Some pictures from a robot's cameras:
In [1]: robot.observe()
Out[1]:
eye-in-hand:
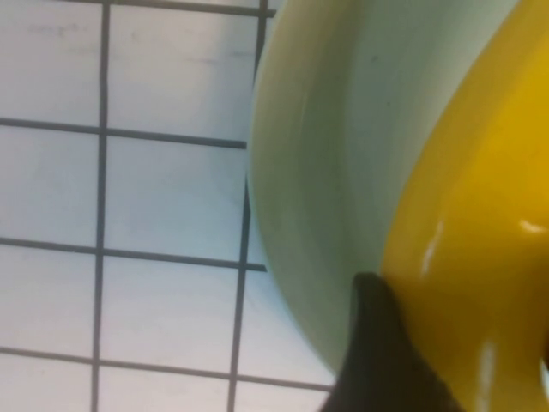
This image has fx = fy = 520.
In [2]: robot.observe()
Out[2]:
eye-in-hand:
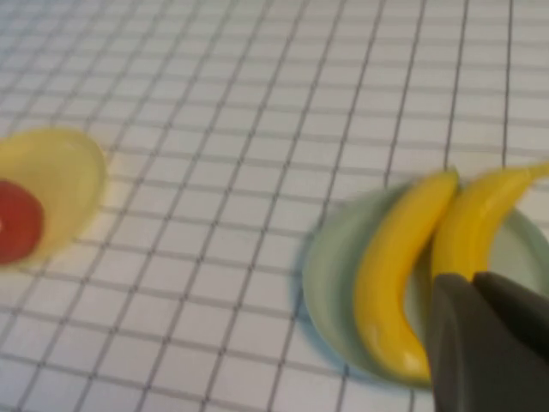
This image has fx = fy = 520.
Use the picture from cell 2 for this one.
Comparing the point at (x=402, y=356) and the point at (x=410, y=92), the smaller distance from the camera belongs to the point at (x=402, y=356).
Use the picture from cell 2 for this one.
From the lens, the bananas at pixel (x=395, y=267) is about 15.3 in away.
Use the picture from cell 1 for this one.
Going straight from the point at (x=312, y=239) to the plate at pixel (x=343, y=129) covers 1.5 in.
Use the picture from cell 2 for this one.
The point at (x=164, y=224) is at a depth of 19.6 in.
